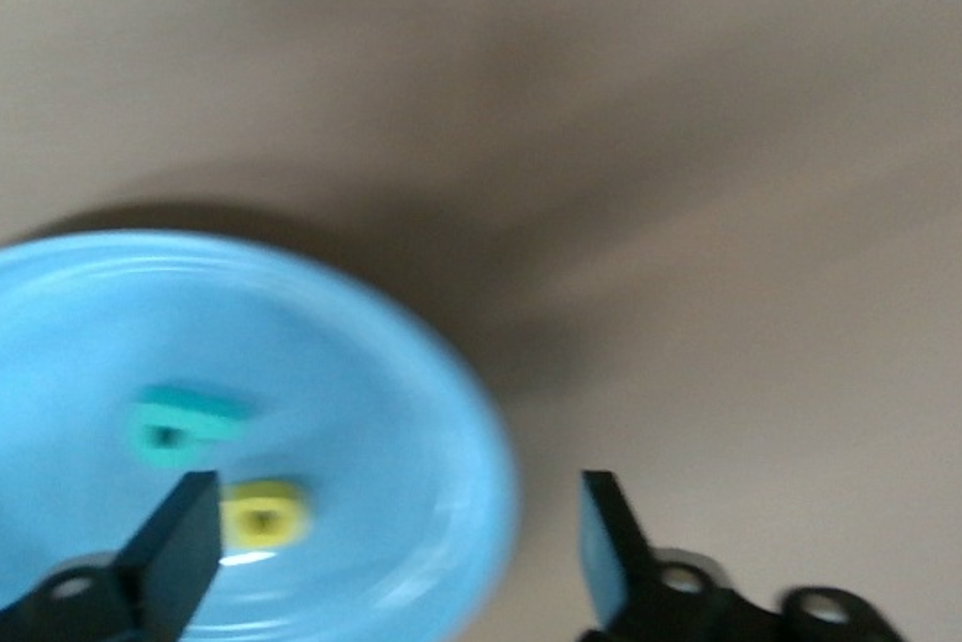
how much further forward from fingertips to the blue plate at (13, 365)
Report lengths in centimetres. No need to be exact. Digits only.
4
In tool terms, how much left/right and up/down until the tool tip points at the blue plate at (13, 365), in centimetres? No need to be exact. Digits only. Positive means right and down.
(-11, -2)
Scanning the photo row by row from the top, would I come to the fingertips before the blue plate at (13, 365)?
no
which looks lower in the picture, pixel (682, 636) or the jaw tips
pixel (682, 636)
